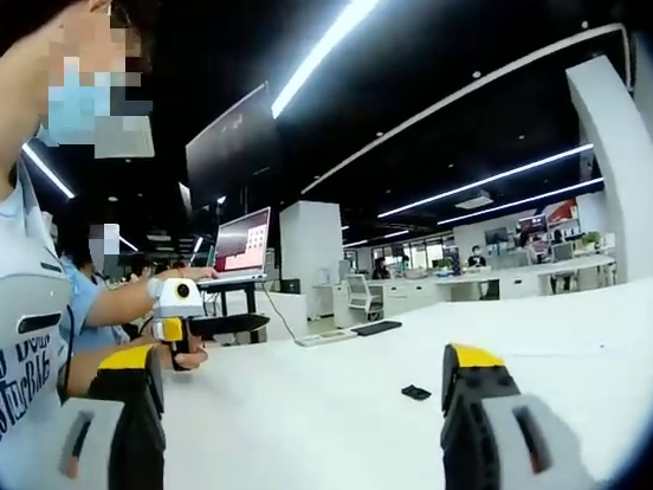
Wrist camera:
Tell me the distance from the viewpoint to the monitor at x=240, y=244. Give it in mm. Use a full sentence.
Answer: The distance from the camera to the monitor at x=240, y=244 is 913 mm.
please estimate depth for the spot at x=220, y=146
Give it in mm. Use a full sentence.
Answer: The distance between the lens and the spot at x=220, y=146 is 887 mm.
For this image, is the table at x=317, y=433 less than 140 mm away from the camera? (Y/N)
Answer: N
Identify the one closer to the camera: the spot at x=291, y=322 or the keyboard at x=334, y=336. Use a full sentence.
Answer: Between the spot at x=291, y=322 and the keyboard at x=334, y=336, the lens is nearest to the keyboard at x=334, y=336.
